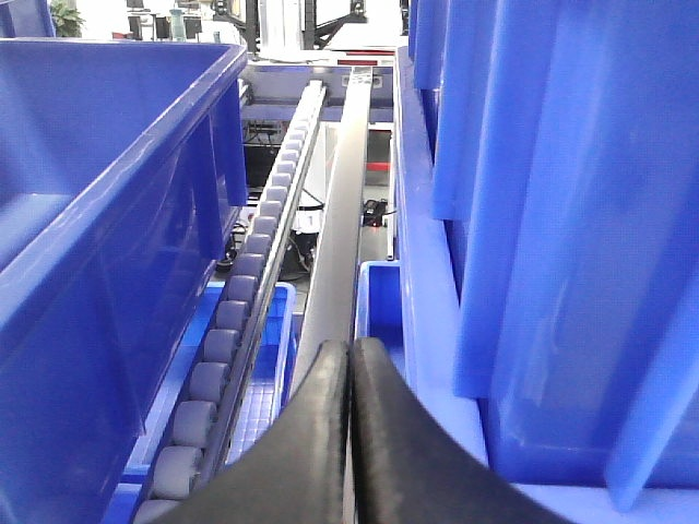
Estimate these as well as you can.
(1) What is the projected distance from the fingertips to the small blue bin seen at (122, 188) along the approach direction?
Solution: 16.6 cm
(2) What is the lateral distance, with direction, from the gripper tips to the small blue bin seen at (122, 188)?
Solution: 11.3 cm to the left
